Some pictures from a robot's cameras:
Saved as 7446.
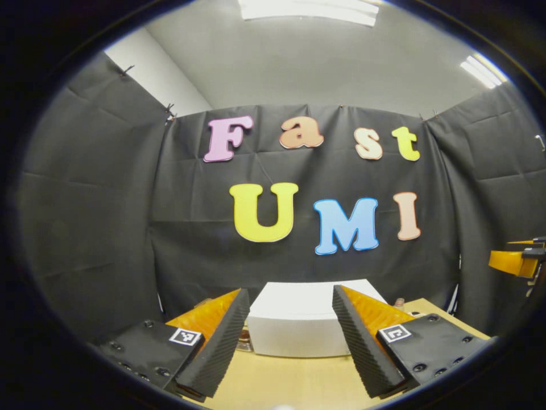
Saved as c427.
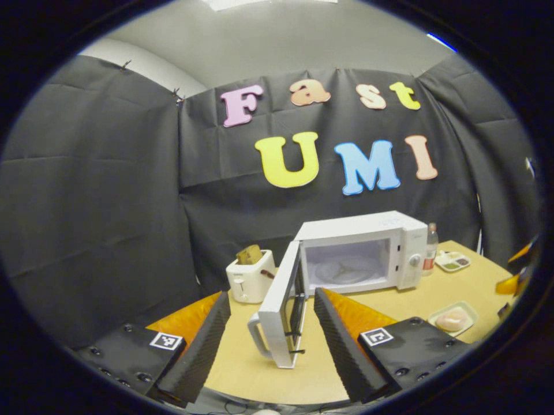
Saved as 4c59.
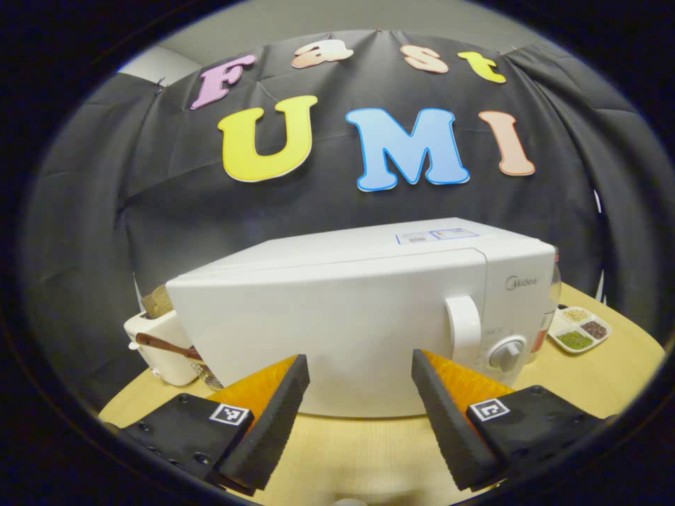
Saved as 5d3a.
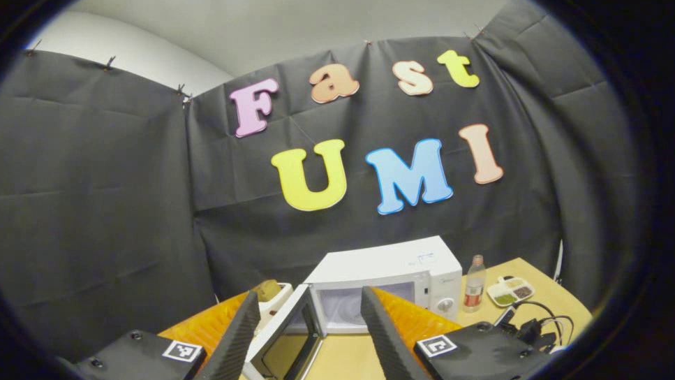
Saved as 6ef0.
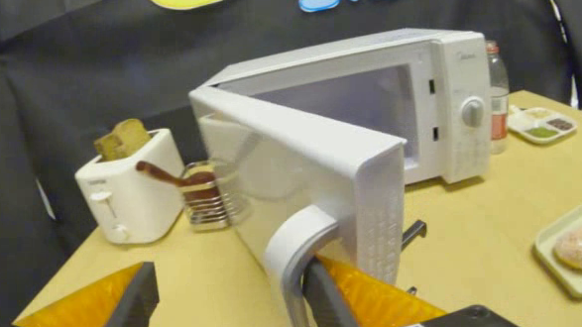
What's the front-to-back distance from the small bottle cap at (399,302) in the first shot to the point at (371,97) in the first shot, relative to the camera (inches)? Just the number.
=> 57.6
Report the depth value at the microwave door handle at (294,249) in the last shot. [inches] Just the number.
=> 5.6
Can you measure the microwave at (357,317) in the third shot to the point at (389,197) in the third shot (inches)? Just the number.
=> 20.5
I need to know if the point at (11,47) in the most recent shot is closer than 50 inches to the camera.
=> Yes.
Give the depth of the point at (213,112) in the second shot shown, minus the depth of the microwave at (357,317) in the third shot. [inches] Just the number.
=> 34.7
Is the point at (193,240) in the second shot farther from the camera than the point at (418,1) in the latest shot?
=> Yes.
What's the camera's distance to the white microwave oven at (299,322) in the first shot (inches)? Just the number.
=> 16.7
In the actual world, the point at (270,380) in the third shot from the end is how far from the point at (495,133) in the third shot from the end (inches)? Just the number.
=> 37.5
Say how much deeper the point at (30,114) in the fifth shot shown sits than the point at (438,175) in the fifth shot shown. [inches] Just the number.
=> 6.6
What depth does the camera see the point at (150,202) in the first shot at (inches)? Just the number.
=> 35.5
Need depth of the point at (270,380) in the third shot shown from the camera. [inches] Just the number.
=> 4.2
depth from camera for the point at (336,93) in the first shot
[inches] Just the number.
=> 81.1
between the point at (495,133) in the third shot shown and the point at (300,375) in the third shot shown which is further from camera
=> point at (495,133) in the third shot shown
